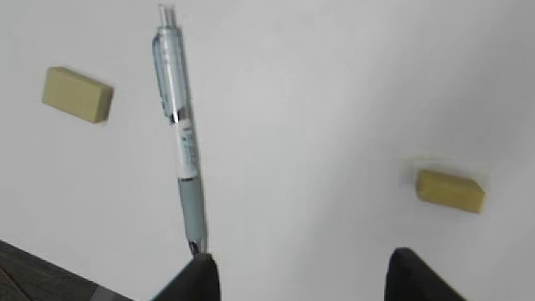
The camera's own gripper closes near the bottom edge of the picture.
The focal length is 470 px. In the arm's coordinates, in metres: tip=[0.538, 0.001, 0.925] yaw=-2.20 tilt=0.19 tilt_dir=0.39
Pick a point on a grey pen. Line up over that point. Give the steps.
Grey pen: at (167, 47)
Going straight down, the gripper lands at: (341, 152)
Offset right in the image ≈ -0.089 m
Offset up in the image ≈ 0.053 m
Image right, in the arm's axes = (cos(yaw), sin(yaw)) = (cos(-2.20), sin(-2.20)) = (-0.589, -0.808)
Image up, in the arm's axes = (-sin(yaw), cos(yaw)) = (0.808, -0.589)
Move = offset right × image right + offset up × image up = -0.089 × (-0.589, -0.808) + 0.053 × (0.808, -0.589) = (0.095, 0.041) m
Target = tip + move = (0.538, 0.001) + (0.095, 0.041) = (0.633, 0.042) m
Distance to move = √(0.095² + 0.041²) = 0.103 m
Lined up to begin with (within 0.02 m)? 0.103 ≥ 0.02, so no
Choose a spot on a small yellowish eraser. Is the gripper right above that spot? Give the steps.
Small yellowish eraser: at (73, 93)
Going straight down, the gripper lands at: (341, 152)
Offset right in the image ≈ -0.142 m
Offset up in the image ≈ 0.029 m
Image right, in the arm's axes = (cos(yaw), sin(yaw)) = (cos(-2.20), sin(-2.20)) = (-0.589, -0.808)
Image up, in the arm's axes = (-sin(yaw), cos(yaw)) = (0.808, -0.589)
Move = offset right × image right + offset up × image up = -0.142 × (-0.589, -0.808) + 0.029 × (0.808, -0.589) = (0.107, 0.098) m
Target = tip + move = (0.538, 0.001) + (0.107, 0.098) = (0.645, 0.099) m
Distance to move = √(0.107² + 0.098²) = 0.145 m
Lined up (within 0.02 m)? 0.145 ≥ 0.02, so no
